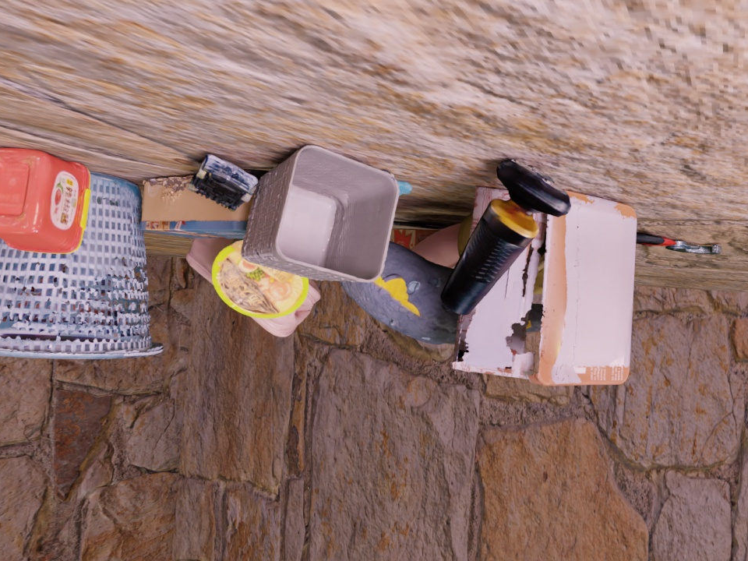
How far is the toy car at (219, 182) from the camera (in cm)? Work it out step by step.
Opposite edges: (198, 170), (251, 197)
Actual span ≈ 5.2 cm
Apparent span = √((251 − 198)² + (197 − 170)²) = 59 px
Focal length ≈ 710 px
Depth = focal length × actual span ÷ apparent span = 710 × 5.2 ÷ 59 = 62.6 cm
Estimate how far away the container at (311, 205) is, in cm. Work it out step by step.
Opposite edges: (255, 195), (390, 234)
Actual span ≈ 11.6 cm
Apparent span = √((390 − 255)² + (234 − 195)²) = 141 px
Depth = focal length × actual span ÷ apparent span = 710 × 11.6 ÷ 141 = 58.4 cm
